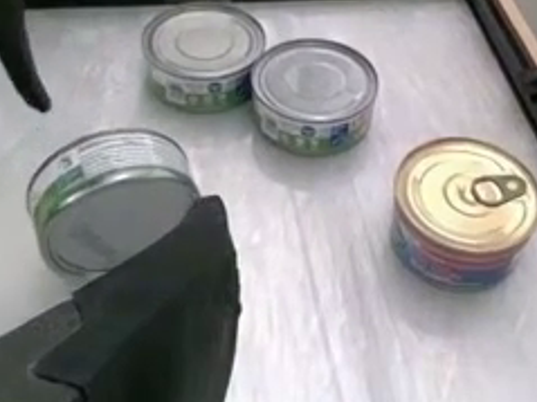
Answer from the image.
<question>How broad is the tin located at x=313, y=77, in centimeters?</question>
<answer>Just about 7.9cm.</answer>
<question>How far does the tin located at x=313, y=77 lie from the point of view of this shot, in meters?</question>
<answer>Roughly 0.497m.</answer>
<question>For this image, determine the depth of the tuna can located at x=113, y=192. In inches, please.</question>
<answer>13.9in, roughly.</answer>
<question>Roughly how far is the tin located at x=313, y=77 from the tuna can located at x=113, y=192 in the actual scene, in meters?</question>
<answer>It comes to 0.180m.</answer>
